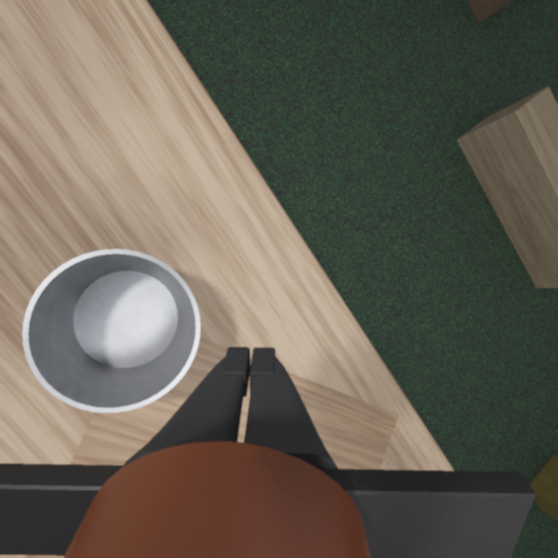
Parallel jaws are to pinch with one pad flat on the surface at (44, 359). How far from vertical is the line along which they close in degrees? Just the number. 89
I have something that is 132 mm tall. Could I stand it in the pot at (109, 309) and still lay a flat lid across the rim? no
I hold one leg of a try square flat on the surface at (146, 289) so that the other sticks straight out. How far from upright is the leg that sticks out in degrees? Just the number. 0
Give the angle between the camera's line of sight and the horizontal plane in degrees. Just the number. 72
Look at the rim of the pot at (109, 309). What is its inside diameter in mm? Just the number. 105
